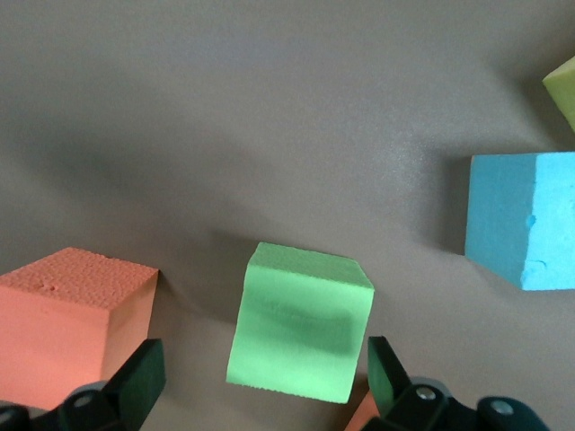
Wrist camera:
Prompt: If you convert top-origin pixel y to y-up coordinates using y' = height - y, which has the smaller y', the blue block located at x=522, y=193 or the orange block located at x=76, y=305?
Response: The orange block

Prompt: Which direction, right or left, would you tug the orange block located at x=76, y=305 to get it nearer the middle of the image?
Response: Right

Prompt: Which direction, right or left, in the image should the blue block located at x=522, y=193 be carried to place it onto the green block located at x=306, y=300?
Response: Left

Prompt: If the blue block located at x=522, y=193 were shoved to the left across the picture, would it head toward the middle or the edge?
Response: The middle

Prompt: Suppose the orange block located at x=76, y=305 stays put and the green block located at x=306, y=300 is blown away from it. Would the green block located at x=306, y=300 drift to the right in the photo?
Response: Yes

